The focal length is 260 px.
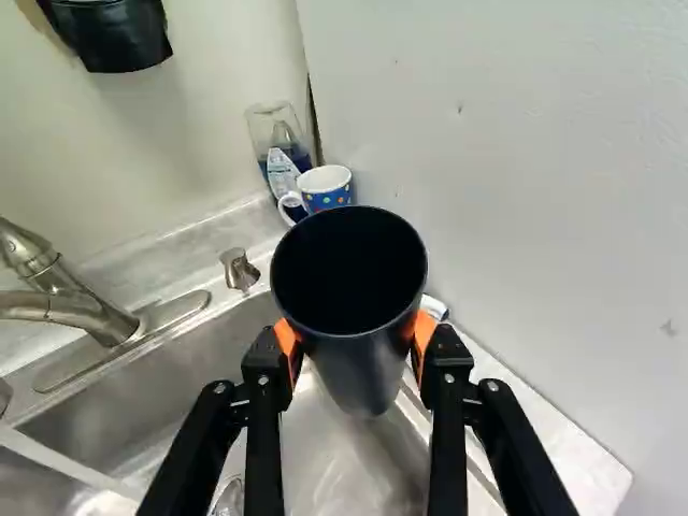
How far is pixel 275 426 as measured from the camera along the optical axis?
4.07 inches

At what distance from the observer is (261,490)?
0.267 ft

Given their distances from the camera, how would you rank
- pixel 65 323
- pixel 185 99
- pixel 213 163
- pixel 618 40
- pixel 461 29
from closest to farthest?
pixel 618 40 → pixel 461 29 → pixel 65 323 → pixel 185 99 → pixel 213 163

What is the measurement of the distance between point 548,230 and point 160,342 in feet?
1.68

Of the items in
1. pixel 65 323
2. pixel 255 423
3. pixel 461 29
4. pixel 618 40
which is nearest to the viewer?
pixel 255 423

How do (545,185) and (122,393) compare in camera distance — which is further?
(122,393)

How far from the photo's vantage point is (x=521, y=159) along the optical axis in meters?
0.20

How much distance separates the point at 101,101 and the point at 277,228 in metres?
0.31

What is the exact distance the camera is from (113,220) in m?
0.40

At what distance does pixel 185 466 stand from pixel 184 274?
474 mm

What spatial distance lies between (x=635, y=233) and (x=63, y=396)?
64.7 centimetres

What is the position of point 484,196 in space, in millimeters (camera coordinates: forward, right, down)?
(238, 121, -67)

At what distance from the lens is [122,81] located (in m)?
0.32

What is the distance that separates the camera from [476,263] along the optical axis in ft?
0.94

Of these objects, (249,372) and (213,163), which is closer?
(249,372)

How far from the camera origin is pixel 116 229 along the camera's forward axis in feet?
1.33

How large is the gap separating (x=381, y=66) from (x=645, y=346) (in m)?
0.34

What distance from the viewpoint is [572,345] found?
0.761 feet

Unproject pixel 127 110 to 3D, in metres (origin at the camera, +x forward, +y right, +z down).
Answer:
(0.341, -0.311, -0.216)

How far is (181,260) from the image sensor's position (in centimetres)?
46.7

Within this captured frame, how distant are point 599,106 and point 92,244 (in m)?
0.62

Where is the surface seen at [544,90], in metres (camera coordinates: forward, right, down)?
(0.166, 0.125, -0.117)

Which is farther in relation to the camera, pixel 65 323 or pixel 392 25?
pixel 65 323
